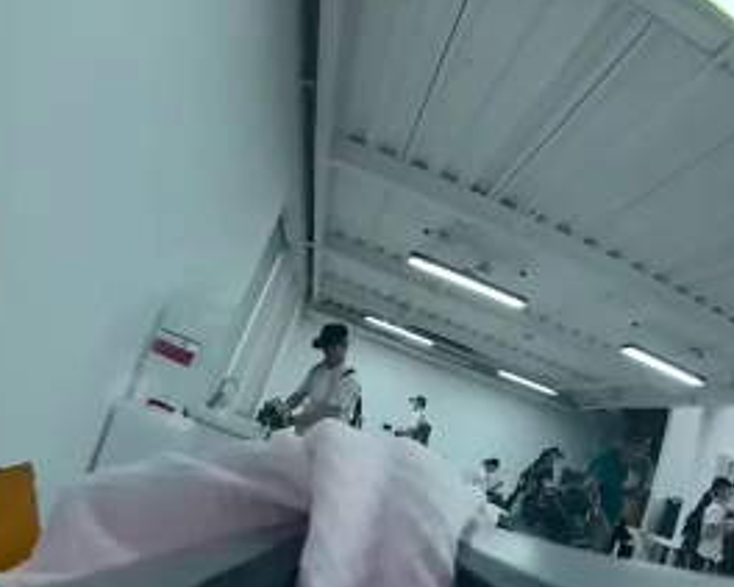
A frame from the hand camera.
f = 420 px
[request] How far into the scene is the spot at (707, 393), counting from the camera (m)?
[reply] I'd estimate 3.825 m.
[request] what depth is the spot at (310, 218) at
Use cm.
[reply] About 404.0 cm from the camera.
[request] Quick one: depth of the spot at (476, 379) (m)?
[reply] About 4.620 m.
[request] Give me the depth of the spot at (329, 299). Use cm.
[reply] About 446.8 cm.
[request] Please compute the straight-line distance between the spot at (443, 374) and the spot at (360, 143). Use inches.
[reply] Around 109.5 in, point to point.
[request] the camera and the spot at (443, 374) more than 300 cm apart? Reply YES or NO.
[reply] YES.
